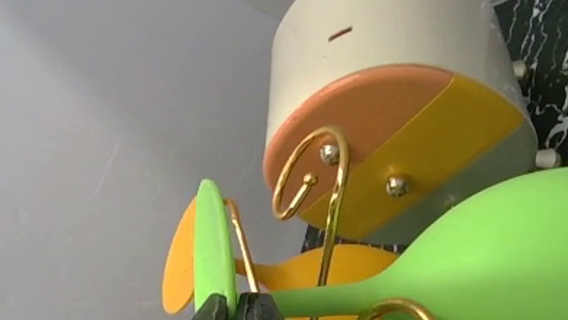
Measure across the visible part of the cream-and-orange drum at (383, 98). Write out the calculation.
Physical size: about 22.8 cm
Edge pixels: (267, 140), (508, 54)
Size in the image = sqrt((508 - 267)^2 + (140 - 54)^2) = 256 px
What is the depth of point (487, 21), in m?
0.523
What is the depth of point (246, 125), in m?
0.908
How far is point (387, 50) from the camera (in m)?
0.440
